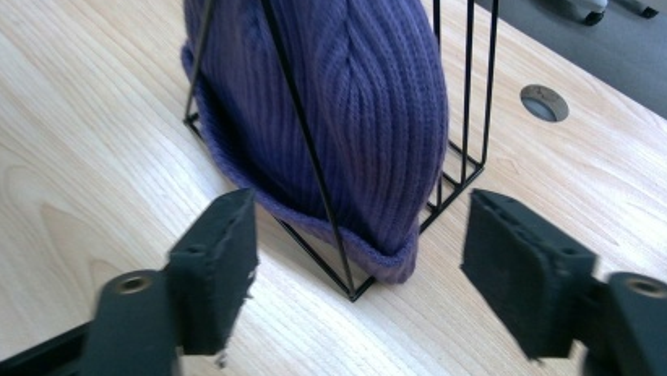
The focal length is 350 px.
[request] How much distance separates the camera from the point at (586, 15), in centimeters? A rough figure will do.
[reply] 147
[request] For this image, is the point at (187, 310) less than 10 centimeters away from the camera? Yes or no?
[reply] Yes.
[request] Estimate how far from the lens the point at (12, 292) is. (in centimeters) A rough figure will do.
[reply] 21
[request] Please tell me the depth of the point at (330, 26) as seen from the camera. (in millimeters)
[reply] 125
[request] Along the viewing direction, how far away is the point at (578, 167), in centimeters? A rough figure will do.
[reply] 31
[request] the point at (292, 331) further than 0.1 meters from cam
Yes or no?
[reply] Yes.
